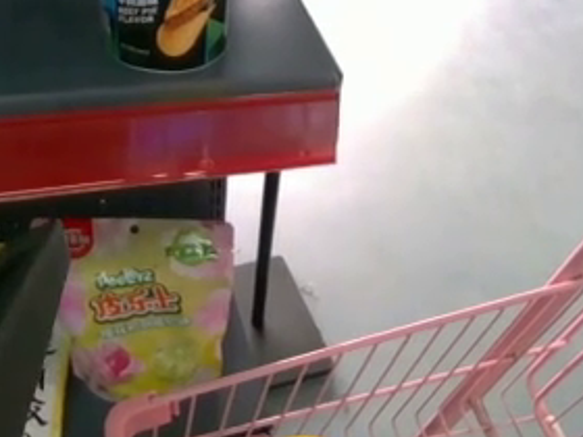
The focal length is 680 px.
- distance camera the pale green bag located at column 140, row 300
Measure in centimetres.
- The camera is 58.0 cm from the pale green bag located at column 140, row 300.
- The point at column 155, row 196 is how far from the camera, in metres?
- Depth: 0.578 m.
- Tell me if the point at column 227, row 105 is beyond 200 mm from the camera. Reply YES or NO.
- YES
